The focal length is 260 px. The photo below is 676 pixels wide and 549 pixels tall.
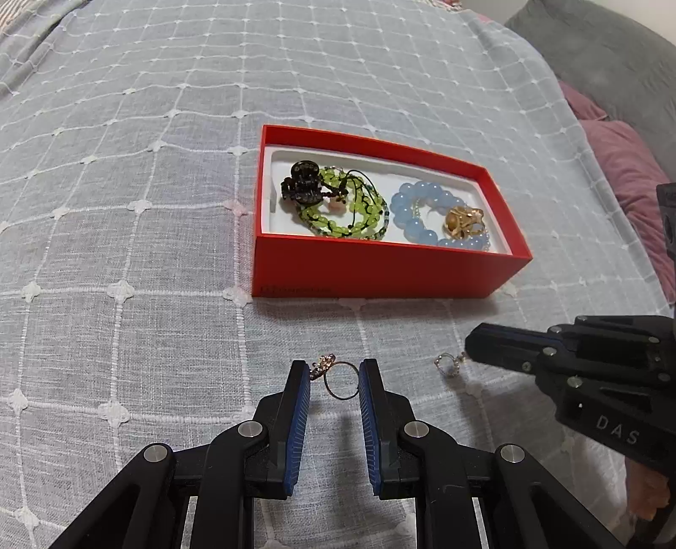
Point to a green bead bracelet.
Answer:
(344, 209)

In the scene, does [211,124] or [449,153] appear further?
[449,153]

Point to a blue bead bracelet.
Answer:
(412, 216)

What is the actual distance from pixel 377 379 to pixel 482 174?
0.668 feet

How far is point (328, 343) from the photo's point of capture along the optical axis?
173mm

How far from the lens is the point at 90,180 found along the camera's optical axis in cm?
18.3

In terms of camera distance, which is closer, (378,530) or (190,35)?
(378,530)

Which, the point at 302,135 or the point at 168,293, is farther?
the point at 302,135

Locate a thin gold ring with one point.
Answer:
[340,380]

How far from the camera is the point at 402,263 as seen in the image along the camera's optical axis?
16.5 centimetres

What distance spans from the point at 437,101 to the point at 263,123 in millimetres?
342

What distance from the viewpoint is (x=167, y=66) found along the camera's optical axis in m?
0.31

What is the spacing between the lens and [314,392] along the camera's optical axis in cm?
15.6

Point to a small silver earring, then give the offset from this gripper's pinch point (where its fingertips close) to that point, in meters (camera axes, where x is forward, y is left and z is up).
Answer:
[449,364], offset (0.057, -0.072, -0.018)

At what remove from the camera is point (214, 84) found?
11.74 inches

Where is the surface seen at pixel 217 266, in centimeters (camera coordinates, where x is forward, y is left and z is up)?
(17.8, 7.3, 1.0)

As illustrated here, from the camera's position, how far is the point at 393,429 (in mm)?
79

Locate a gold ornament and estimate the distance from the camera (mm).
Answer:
[463, 220], 202 mm

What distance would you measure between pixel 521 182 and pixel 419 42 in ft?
1.46

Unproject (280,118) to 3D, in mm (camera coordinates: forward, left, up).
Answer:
(281, 59, 167)

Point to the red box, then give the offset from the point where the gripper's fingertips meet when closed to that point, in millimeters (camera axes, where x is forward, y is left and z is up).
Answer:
(372, 270), offset (38, -19, 42)

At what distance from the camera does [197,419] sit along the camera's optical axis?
13.0 cm
